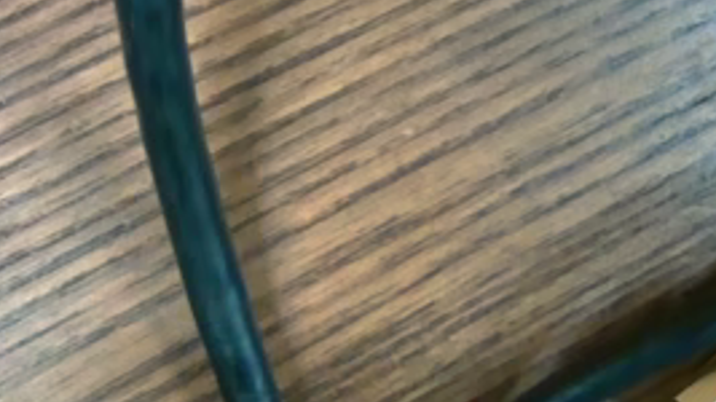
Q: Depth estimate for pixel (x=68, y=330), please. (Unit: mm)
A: 95 mm.
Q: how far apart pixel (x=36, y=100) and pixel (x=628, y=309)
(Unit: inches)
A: 2.8 in.
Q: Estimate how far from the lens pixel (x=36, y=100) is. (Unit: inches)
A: 3.7 in.
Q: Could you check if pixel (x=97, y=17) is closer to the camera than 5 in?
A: Yep.
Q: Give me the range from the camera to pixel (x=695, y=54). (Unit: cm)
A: 10.4 cm.
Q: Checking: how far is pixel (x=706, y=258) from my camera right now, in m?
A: 0.105 m.
